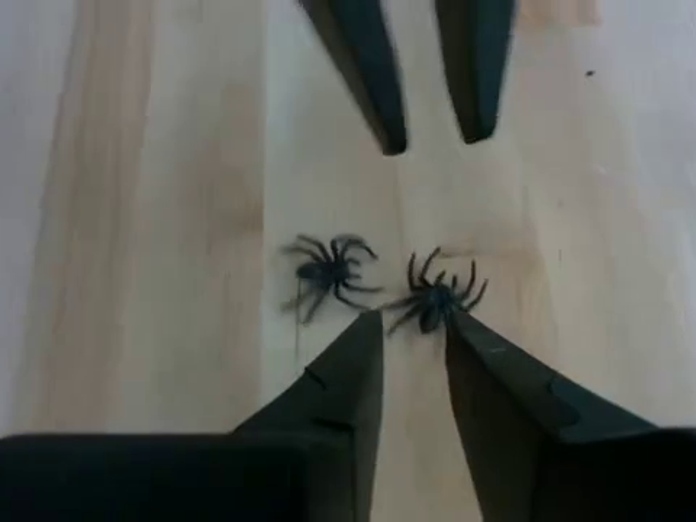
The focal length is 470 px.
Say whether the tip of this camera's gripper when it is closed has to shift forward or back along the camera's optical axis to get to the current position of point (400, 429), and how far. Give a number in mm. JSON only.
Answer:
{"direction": "forward", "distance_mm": 24}

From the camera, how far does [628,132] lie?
0.16m

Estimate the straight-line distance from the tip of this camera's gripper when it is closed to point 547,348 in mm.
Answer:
51

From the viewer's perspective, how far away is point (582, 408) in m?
0.06

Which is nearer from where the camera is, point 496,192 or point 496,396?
point 496,396

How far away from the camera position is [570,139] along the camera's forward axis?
0.16 metres

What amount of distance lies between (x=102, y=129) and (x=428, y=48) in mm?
124

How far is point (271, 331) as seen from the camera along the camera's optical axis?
14.5 cm

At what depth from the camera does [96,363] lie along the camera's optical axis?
0.15 metres

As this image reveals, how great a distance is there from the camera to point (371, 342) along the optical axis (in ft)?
0.29

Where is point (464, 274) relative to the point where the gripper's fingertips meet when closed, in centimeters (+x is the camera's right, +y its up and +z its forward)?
(1.9, 1.4, 3.8)

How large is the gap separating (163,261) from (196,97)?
0.07 metres

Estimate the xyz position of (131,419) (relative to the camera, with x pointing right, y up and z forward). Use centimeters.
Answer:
(-6.2, -4.5, 13.9)

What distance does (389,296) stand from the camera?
146mm

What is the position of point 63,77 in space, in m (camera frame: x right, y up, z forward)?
(-0.108, 0.070, 0.186)

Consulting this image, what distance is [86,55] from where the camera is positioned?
0.19 metres

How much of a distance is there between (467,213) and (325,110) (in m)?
0.06

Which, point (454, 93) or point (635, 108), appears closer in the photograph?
point (454, 93)

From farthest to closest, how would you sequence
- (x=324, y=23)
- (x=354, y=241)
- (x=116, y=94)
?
(x=116, y=94)
(x=354, y=241)
(x=324, y=23)

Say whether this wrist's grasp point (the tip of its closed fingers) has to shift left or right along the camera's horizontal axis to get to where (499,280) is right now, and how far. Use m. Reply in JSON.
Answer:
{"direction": "right", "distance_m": 0.030}

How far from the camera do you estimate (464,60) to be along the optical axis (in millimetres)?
93

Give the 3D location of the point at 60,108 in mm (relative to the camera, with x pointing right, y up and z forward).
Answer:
(-106, 57, 181)

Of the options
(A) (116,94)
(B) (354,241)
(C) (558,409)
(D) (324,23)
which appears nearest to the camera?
(C) (558,409)

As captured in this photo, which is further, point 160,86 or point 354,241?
point 160,86

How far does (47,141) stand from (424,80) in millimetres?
138
